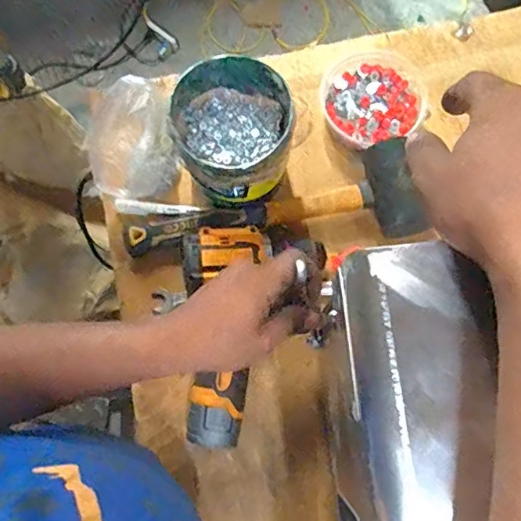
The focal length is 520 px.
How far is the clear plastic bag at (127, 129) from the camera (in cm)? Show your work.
Edges: (133, 74), (133, 199)
Real span ≈ 12.9 cm
Apparent span = 199 - 74 = 125 px
Distance from the camera = focal length * real span / apparent span = 520 * 12.9 / 125 = 53.7 cm
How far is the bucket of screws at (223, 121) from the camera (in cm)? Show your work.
Edges: (231, 55), (231, 205)
Real span ≈ 15.1 cm
Apparent span = 205 - 55 = 150 px
Distance from the camera = focal length * real span / apparent span = 520 * 15.1 / 150 = 52.3 cm
